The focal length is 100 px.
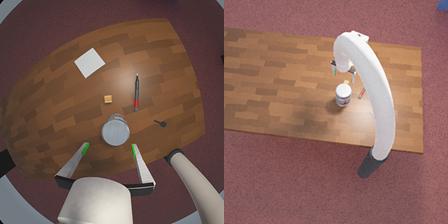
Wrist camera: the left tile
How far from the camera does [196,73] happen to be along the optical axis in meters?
0.857

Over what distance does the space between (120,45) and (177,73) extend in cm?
24.9

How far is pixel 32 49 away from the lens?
0.942 meters

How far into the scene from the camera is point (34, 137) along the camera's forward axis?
402mm

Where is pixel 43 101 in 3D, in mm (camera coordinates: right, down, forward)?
(-306, -48, 370)

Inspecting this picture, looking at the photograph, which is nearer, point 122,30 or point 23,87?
point 122,30

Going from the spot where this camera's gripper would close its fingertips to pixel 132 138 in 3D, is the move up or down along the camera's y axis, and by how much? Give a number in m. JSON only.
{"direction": "down", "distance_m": 0.043}

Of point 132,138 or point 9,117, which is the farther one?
point 9,117

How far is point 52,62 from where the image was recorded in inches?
13.57

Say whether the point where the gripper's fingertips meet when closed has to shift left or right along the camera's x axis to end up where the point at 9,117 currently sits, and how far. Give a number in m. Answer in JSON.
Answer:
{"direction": "left", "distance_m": 0.660}

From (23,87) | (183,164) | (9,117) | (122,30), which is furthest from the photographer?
(9,117)

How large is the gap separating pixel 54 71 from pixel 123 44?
11.73 inches

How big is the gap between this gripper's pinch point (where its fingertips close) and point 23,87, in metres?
0.531

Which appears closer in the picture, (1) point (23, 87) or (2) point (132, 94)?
(2) point (132, 94)

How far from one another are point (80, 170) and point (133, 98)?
402 mm

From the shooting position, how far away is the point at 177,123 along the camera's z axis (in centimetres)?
34.7

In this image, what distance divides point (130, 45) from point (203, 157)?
1832 mm

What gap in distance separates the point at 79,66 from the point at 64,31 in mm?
1129

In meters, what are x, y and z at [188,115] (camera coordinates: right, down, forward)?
(0.326, 0.015, 0.338)

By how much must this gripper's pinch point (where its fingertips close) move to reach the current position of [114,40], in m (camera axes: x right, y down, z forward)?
(0.011, -0.333, 0.146)

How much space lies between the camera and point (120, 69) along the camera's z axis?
335 millimetres

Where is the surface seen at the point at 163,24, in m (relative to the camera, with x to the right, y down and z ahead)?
(0.226, -0.399, 0.287)

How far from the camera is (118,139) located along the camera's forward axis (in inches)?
10.04

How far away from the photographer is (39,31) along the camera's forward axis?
89.7cm

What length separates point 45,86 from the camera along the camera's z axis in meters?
0.361

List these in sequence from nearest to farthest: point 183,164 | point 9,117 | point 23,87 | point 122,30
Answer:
1. point 183,164
2. point 122,30
3. point 23,87
4. point 9,117

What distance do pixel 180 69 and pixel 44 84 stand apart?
583 mm
